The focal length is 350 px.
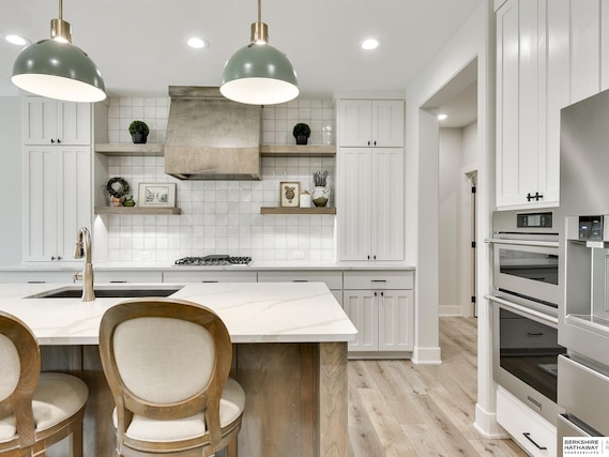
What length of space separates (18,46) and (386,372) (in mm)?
4101

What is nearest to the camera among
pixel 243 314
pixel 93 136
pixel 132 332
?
pixel 132 332

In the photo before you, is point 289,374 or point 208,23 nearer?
point 289,374

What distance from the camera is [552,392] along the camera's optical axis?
1643 mm

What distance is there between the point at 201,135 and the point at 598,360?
322 centimetres

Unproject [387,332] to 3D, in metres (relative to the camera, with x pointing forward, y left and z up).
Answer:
(3.47, -0.82, -1.02)

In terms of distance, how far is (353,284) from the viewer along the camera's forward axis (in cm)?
342

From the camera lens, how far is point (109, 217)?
12.7 ft

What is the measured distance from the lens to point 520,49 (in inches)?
74.8

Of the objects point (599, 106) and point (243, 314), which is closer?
point (599, 106)

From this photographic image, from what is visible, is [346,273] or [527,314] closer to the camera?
[527,314]

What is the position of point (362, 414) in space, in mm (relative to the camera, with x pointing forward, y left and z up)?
(2403, -394, -1275)

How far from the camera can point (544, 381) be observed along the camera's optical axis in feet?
5.59

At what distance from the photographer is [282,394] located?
5.22 ft

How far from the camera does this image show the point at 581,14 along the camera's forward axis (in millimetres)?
1498

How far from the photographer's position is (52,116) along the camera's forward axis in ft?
11.4

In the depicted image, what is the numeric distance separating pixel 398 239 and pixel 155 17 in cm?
282

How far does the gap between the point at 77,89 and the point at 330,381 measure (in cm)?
188

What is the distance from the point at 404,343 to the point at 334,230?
1.35 m

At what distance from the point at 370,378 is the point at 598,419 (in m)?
2.00

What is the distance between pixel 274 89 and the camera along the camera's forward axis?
1806mm

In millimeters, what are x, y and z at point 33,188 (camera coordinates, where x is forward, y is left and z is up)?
(3477, 2738, 400)

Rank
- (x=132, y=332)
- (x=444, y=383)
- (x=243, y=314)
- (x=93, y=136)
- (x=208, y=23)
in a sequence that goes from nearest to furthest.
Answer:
(x=132, y=332)
(x=243, y=314)
(x=208, y=23)
(x=444, y=383)
(x=93, y=136)
